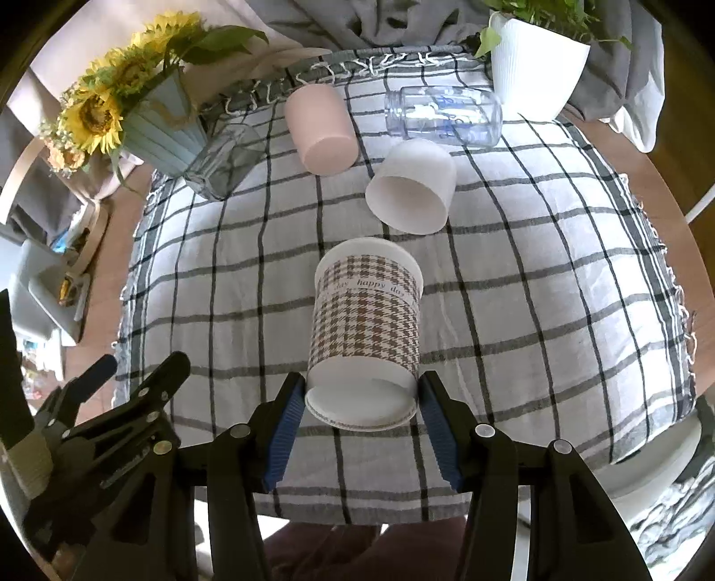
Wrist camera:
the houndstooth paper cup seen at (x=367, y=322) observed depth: 11.6 centimeters
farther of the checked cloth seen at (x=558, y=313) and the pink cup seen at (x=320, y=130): The pink cup
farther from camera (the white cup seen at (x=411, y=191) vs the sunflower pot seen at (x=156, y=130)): The sunflower pot
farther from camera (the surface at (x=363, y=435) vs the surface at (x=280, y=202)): The surface at (x=280, y=202)
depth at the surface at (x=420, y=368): 19.8 centimeters
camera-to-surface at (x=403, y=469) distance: 17.6 centimeters
